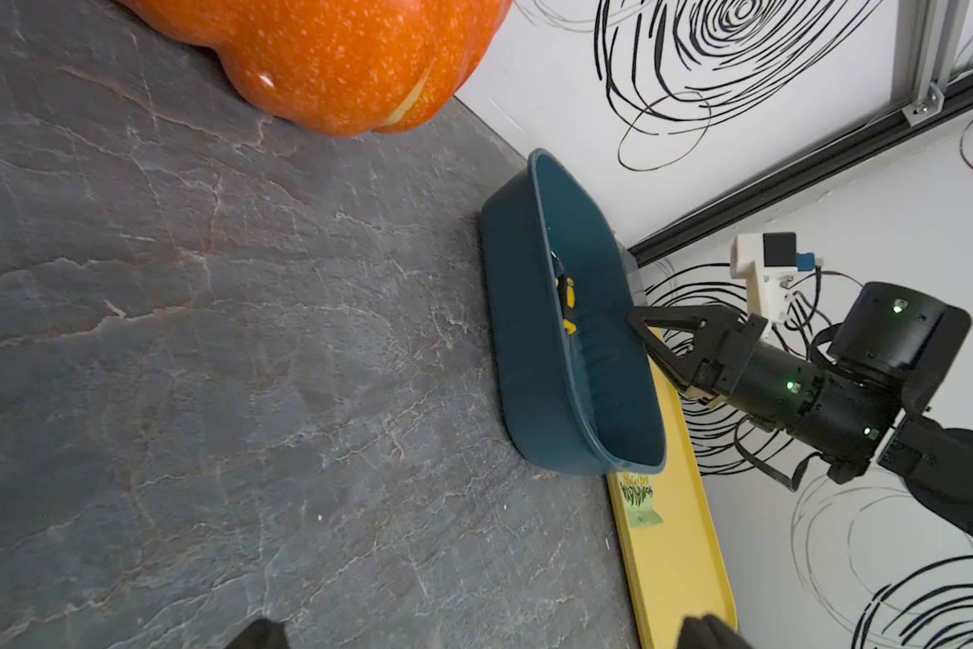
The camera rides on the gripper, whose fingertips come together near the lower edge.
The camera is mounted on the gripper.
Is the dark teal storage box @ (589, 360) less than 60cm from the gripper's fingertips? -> yes
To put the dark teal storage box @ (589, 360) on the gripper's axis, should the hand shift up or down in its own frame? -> down
